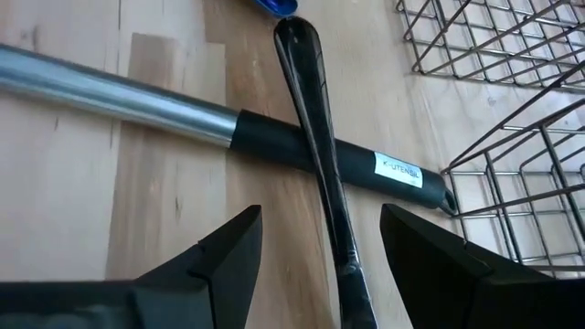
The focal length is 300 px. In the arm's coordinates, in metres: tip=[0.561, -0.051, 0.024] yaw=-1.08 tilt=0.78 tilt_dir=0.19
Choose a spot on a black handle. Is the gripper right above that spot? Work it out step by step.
Black handle: at (322, 137)
Where the gripper would land: (323, 215)
Gap right in the picture ~ -0.002 m
Gap up in the picture ~ 0.028 m
Picture right, in the arm's axes = (cos(yaw), sin(yaw)) = (cos(-1.08), sin(-1.08)) = (0.471, -0.882)
Picture up, in the arm's axes = (-sin(yaw), cos(yaw)) = (0.882, 0.471)
Move = gap right * picture right + gap up * picture up = -0.002 * (0.471, -0.882) + 0.028 * (0.882, 0.471) = (0.024, 0.015) m
Goal = tip + move = (0.561, -0.051) + (0.024, 0.015) = (0.585, -0.036) m
Distance to move = sqrt(0.024**2 + 0.015**2) = 0.028 m
Lined up (within 0.02 m)? 0.028 >= 0.02, so no
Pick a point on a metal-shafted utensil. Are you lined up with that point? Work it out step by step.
Metal-shafted utensil: at (183, 115)
Where the gripper would land: (323, 215)
Gap right in the picture ~ -0.053 m
Gap up in the picture ~ 0.032 m
Picture right, in the arm's axes = (cos(yaw), sin(yaw)) = (cos(-1.08), sin(-1.08)) = (0.471, -0.882)
Picture up, in the arm's axes = (-sin(yaw), cos(yaw)) = (0.882, 0.471)
Move = gap right * picture right + gap up * picture up = -0.053 * (0.471, -0.882) + 0.032 * (0.882, 0.471) = (0.003, 0.062) m
Goal = tip + move = (0.561, -0.051) + (0.003, 0.062) = (0.564, 0.011) m
Distance to move = sqrt(0.003**2 + 0.062**2) = 0.062 m
Lined up (within 0.02 m)? 0.062 >= 0.02, so no
